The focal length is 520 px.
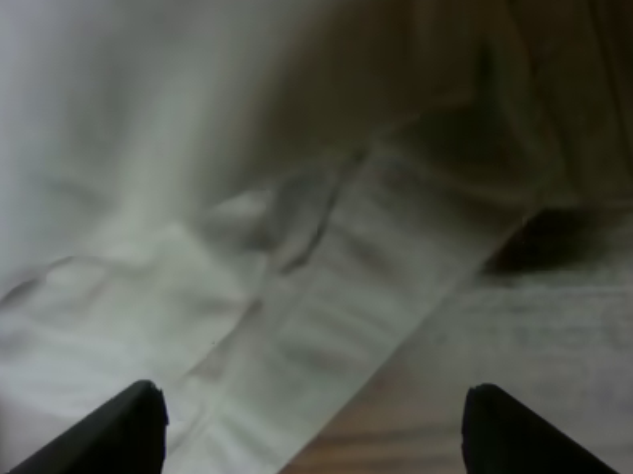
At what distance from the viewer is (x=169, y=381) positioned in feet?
0.540

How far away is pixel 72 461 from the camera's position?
2.50 inches

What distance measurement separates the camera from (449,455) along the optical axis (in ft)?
0.462

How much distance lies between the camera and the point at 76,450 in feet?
0.218

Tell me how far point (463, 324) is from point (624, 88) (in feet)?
0.195

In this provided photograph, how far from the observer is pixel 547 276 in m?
0.111

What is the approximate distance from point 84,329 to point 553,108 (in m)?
0.148

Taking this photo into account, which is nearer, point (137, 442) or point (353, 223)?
point (137, 442)

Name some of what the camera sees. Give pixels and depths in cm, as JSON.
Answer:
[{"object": "hem", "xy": [334, 269], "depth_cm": 12.5}]

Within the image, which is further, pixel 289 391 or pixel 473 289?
pixel 289 391

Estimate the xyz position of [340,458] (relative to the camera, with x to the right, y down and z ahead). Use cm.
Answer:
(0.7, 6.5, 15.5)

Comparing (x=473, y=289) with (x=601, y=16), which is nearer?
(x=601, y=16)

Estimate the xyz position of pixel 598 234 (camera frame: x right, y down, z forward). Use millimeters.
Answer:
(57, -1, 104)

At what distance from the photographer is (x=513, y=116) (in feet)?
0.320

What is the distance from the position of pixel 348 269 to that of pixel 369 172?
0.025 metres

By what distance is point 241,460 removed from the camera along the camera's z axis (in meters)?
0.170

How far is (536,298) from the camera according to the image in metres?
0.114
